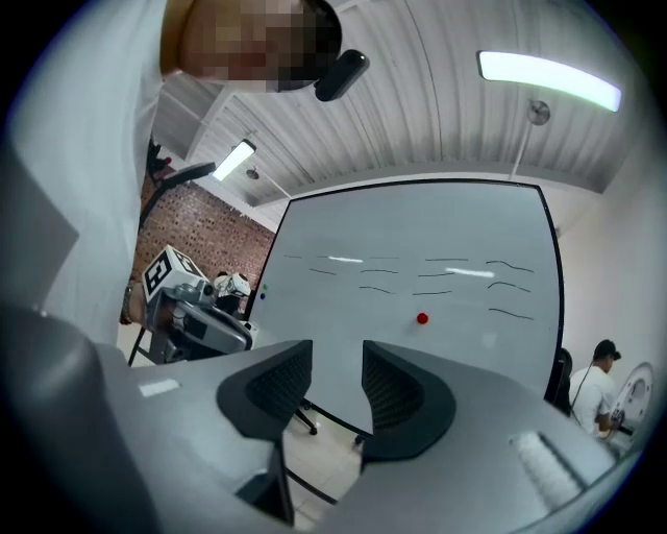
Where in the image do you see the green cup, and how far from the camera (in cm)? I can't answer that: there isn't a green cup in the photo.
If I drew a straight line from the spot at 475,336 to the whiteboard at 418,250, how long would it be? The estimated distance from the whiteboard at 418,250 to the spot at 475,336 is 29.1 centimetres.
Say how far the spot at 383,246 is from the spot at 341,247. Straight-line distance, the spot at 383,246 to the spot at 341,247: 16.1 centimetres.
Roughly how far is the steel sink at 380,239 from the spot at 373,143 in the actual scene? I can't answer that: there isn't a steel sink in the photo.
